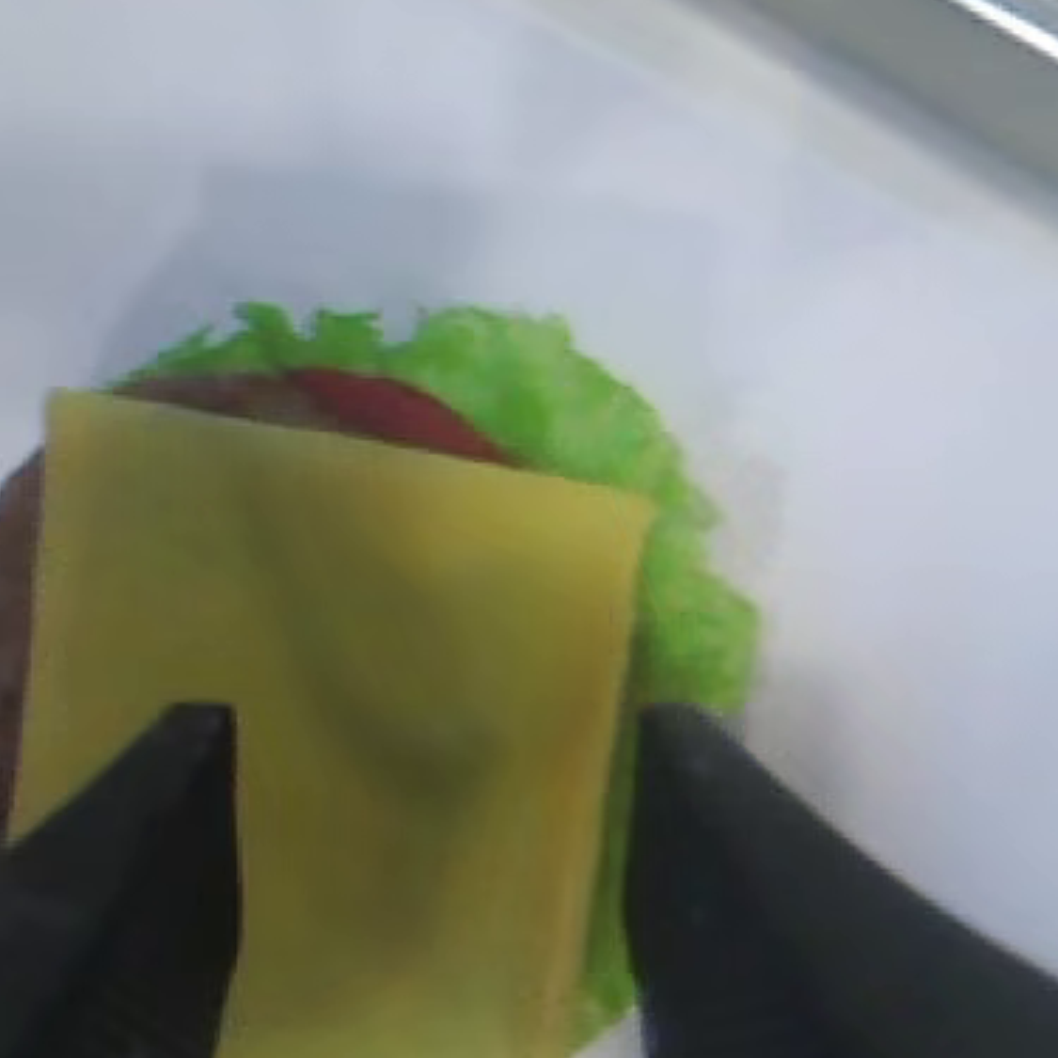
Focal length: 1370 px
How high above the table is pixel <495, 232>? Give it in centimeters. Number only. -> 0.0
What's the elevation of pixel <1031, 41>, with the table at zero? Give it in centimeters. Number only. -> 2.5
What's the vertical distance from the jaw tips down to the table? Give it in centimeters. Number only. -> 9.1
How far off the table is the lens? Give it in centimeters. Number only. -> 19.9
